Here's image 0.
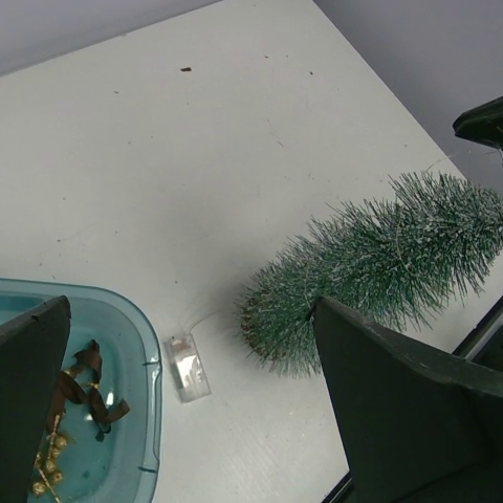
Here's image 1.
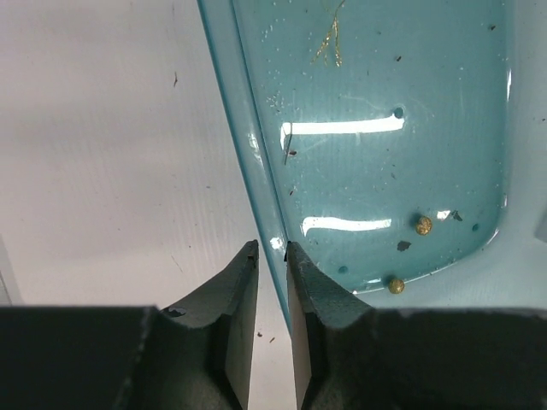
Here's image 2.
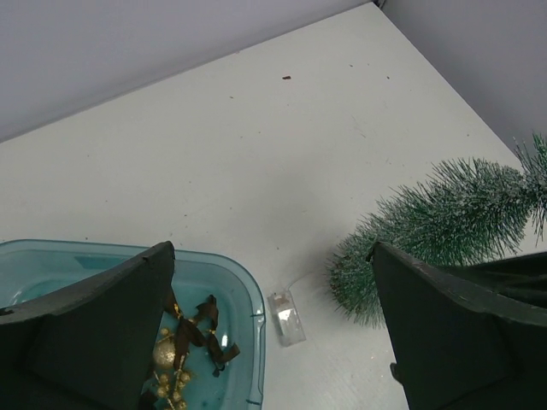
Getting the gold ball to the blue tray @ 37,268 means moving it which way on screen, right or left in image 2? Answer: Left.
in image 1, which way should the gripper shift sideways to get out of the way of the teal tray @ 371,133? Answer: Left.
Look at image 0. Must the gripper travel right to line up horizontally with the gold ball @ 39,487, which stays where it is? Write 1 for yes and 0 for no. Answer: 0
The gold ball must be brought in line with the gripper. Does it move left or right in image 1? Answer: Left.
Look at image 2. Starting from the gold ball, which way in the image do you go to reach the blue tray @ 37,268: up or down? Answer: Up.
